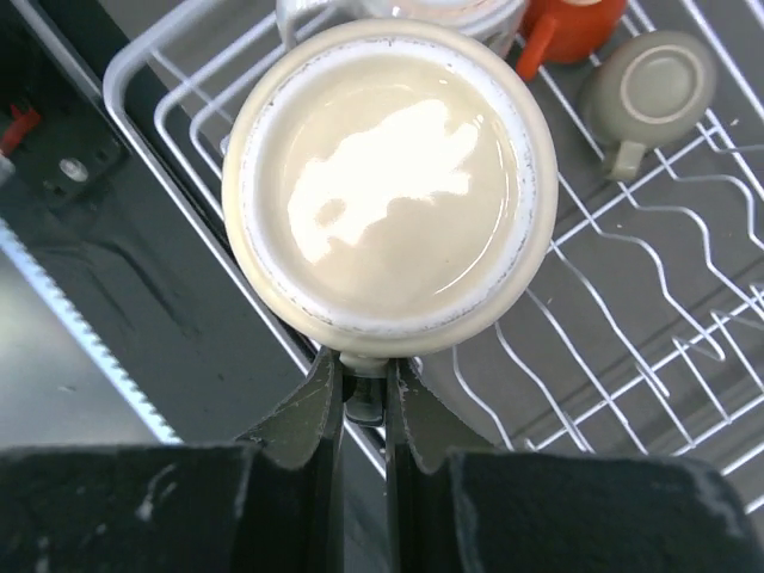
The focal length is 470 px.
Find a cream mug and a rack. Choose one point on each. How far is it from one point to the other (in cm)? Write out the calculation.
Cream mug: at (390, 167), depth ≈ 10.9 cm
Rack: at (627, 352), depth ≈ 33.8 cm
Gap in the image plane ≈ 19.1 cm
Depth gap = 33.8 − 10.9 = 22.9 cm
Distance = √(gap in the image plane² + depth gap²) = √(19.1² + 22.9²) = 29.8 cm
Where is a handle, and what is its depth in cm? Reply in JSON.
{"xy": [544, 29], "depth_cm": 26.7}
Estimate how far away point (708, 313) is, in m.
0.33
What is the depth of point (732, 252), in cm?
33.0
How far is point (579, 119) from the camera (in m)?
0.32
